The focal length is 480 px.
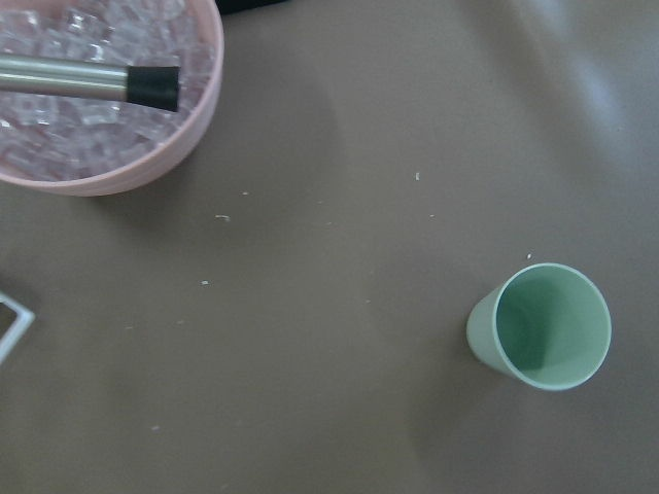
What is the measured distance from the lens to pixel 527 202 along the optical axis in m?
0.429

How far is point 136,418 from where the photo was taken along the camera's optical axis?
38.0 centimetres

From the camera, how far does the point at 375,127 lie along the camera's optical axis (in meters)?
0.446

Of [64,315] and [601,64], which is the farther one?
[601,64]

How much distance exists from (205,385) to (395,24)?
38.3 cm

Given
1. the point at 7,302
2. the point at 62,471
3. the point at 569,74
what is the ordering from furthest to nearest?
the point at 569,74 → the point at 7,302 → the point at 62,471

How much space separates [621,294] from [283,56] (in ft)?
1.232

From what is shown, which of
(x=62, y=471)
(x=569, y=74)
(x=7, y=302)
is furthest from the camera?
(x=569, y=74)

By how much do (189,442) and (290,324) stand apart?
0.120 m

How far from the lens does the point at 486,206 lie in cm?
42.7

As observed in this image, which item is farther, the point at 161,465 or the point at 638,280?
the point at 638,280

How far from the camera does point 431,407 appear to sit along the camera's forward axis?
38.4cm

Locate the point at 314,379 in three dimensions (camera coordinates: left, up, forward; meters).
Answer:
(0.013, -0.105, 0.389)

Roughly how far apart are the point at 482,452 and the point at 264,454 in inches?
6.74

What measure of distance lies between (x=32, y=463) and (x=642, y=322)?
50.7 centimetres

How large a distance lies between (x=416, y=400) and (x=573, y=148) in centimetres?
27.1

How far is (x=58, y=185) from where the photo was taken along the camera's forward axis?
31.5cm

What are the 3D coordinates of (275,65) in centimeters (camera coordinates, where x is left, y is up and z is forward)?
(5.3, 17.8, 46.2)

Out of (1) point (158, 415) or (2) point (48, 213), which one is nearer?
(1) point (158, 415)

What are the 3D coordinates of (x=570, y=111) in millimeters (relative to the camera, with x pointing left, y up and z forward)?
(-227, 131, 452)

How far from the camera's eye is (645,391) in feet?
1.275

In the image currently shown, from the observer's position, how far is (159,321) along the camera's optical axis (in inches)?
15.74

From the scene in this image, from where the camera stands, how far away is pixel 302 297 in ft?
1.332
